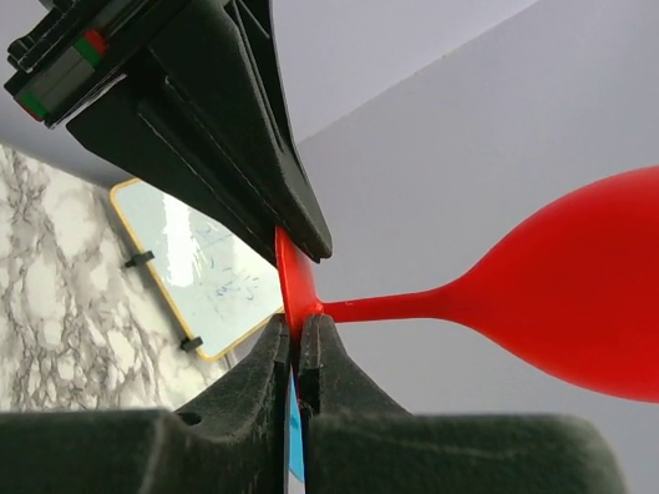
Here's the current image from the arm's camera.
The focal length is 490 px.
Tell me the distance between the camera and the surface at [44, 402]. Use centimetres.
47.6
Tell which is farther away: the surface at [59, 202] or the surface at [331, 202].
surface at [331, 202]
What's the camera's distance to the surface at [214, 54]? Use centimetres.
12.4
